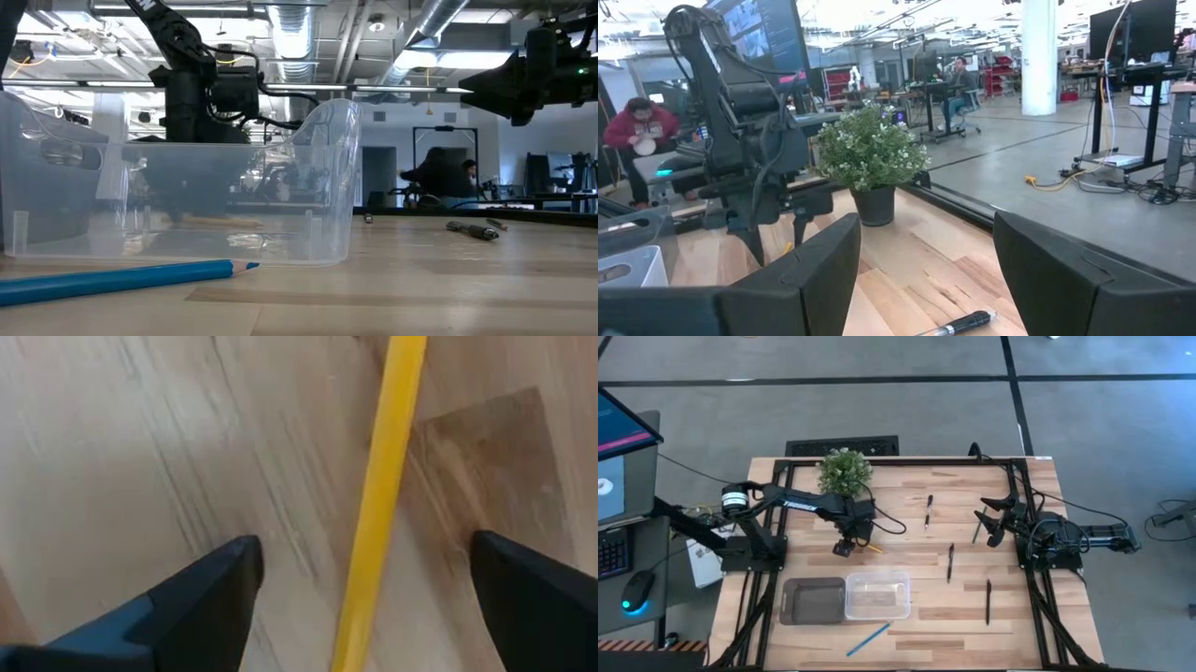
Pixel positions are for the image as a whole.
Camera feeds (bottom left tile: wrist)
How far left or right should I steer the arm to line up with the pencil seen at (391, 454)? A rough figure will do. 5mm to the right, more or less.
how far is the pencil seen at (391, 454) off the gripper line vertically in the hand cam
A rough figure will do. The pencil seen at (391, 454) is 26mm up.
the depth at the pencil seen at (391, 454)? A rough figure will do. Maybe 95mm.
